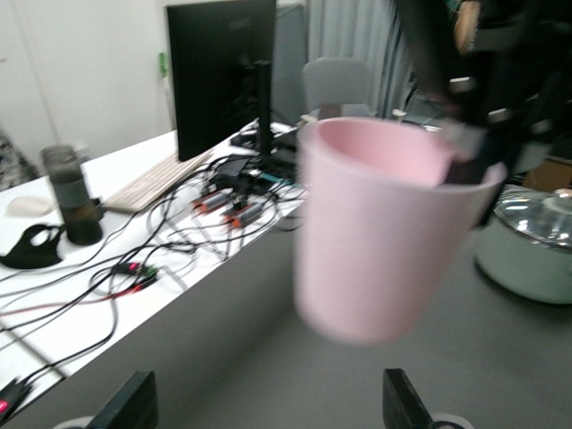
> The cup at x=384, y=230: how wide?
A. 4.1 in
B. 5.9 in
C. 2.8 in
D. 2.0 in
A
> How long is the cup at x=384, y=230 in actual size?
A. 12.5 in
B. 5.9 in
B
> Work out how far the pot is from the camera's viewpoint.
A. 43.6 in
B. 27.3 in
B
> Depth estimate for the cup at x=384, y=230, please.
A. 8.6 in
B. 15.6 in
A
